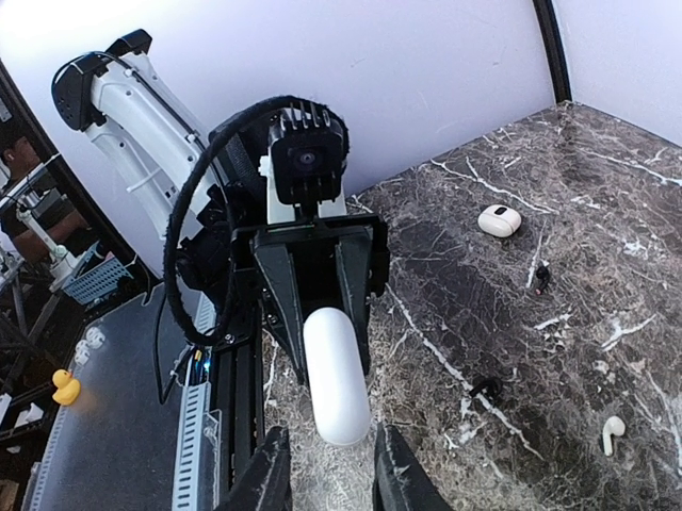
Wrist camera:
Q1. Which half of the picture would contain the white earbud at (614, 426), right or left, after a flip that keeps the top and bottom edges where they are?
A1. Left.

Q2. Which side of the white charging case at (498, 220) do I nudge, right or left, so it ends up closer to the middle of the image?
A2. Right.

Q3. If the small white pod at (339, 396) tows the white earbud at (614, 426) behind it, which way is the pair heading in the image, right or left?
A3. Left.

